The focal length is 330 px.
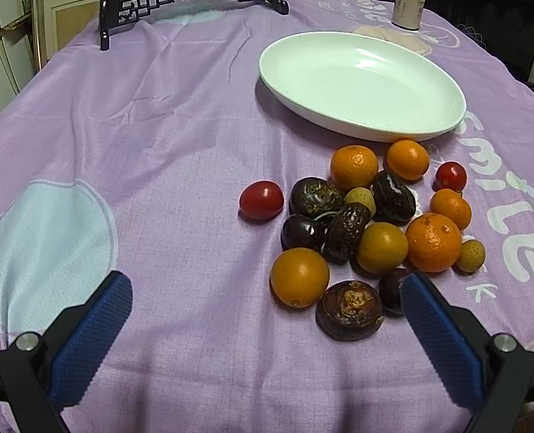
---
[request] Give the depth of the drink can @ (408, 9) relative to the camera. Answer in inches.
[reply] approx. 21.3 inches
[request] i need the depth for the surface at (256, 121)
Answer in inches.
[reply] approx. 13.0 inches
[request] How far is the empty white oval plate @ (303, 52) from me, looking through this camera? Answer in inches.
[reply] approx. 16.1 inches
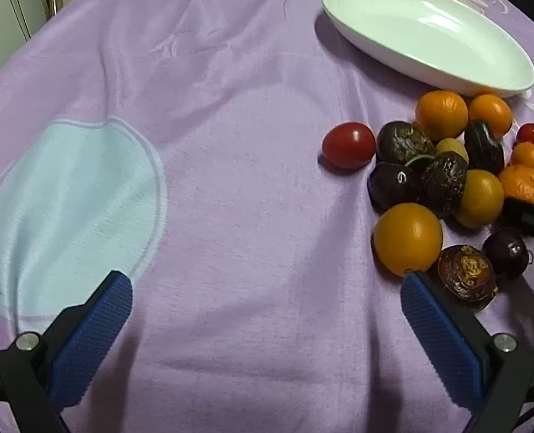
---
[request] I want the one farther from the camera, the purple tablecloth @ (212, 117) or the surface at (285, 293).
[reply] the purple tablecloth @ (212, 117)
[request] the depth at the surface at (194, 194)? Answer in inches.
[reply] approx. 7.2 inches
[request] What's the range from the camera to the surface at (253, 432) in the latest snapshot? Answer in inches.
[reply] approx. 4.5 inches
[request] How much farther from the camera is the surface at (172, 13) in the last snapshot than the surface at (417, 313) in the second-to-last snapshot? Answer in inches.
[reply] 8.9 inches
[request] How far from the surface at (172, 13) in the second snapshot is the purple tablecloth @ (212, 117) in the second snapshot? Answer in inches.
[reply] approx. 8.4 inches
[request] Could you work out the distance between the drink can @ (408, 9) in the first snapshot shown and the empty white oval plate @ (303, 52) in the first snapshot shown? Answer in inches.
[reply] approx. 13.5 inches
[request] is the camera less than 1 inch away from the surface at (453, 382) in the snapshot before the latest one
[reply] no
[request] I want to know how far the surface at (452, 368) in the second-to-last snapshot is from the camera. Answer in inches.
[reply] approx. 2.8 inches
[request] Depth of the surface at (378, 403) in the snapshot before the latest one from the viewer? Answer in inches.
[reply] approx. 6.2 inches
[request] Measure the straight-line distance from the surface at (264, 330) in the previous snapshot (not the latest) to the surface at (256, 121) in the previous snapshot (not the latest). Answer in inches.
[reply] approx. 8.6 inches
